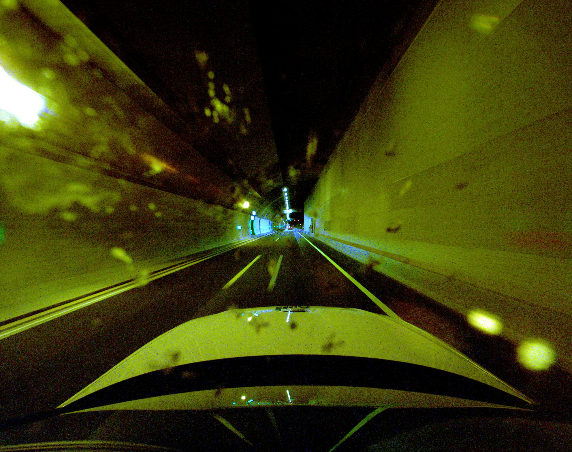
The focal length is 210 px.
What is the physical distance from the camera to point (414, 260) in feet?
21.1

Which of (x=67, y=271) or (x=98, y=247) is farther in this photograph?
(x=98, y=247)

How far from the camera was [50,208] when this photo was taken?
5.05 m

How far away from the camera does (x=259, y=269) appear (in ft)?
25.0

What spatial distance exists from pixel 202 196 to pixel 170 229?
3341 millimetres

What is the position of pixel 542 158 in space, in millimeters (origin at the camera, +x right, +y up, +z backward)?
(3719, 963, -3156)

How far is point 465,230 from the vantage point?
456 centimetres

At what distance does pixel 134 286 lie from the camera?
558 cm

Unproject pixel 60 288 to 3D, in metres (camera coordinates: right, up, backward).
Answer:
(-5.36, -1.47, -4.99)

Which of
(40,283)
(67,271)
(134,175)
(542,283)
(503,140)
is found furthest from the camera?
(134,175)

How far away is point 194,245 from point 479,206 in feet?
40.3

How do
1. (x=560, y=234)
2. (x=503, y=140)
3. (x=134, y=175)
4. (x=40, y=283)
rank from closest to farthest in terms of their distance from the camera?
1. (x=560, y=234)
2. (x=503, y=140)
3. (x=40, y=283)
4. (x=134, y=175)

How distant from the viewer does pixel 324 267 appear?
7838 millimetres

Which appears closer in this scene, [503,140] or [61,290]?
[503,140]

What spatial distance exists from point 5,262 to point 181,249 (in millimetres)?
6551

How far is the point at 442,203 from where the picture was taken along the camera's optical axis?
17.3 ft

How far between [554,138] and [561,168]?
17.7 inches

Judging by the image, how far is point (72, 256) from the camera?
548 cm

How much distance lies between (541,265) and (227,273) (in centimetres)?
698

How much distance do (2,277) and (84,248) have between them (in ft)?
5.71

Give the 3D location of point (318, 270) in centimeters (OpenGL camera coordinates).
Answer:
(96, -154, -728)

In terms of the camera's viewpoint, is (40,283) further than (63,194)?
No

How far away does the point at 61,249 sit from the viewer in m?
5.23
